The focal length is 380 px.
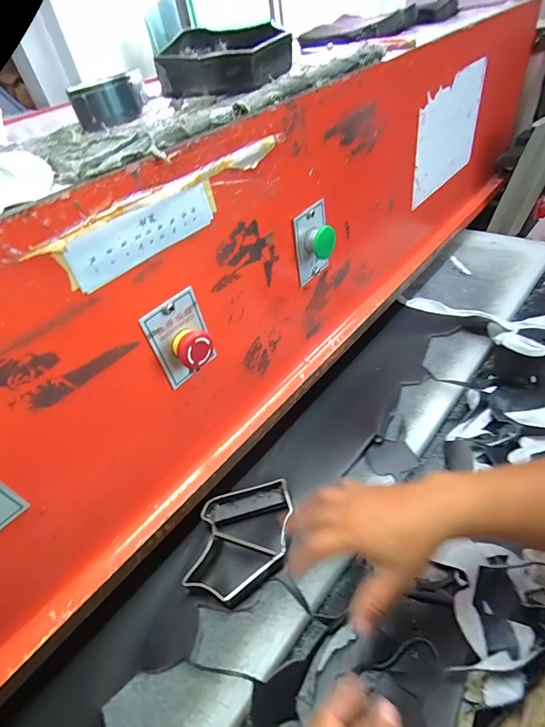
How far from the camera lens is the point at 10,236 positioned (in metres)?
0.234

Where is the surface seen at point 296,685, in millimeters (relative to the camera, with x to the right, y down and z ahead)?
(24, 322, 377)

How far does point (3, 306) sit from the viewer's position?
0.246 metres

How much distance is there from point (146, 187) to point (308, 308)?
0.911ft

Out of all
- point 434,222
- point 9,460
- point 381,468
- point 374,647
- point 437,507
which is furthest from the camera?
point 434,222

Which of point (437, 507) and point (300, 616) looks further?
point (300, 616)

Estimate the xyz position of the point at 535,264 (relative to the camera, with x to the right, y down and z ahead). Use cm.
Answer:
(53.3, -20.1, 76.1)

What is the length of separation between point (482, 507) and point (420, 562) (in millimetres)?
69

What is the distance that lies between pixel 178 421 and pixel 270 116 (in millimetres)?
315

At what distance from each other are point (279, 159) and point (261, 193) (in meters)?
0.038

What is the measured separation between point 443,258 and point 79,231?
78.8 cm

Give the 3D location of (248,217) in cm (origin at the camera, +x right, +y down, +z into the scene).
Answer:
(-2.4, -14.5, 37.3)

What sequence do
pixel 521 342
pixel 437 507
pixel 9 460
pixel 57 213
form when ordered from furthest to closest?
pixel 521 342 > pixel 437 507 > pixel 9 460 > pixel 57 213

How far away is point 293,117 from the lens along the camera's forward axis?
0.364 m

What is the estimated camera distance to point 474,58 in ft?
1.888

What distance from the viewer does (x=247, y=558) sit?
445mm

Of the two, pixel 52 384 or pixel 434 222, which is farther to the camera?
pixel 434 222

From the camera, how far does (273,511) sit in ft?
1.531

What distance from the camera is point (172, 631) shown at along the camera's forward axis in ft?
1.310

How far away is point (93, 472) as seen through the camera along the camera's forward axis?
0.350 meters

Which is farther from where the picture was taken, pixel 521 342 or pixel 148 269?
pixel 521 342

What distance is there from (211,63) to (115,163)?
140 mm

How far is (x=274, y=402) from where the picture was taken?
51.3 cm
